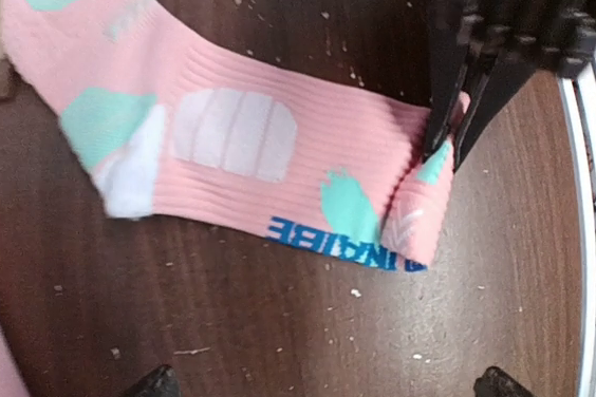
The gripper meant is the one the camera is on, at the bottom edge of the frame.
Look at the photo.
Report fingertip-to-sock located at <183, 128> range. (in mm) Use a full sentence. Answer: Right now, the sock located at <183, 128> is 131 mm from the gripper tips.
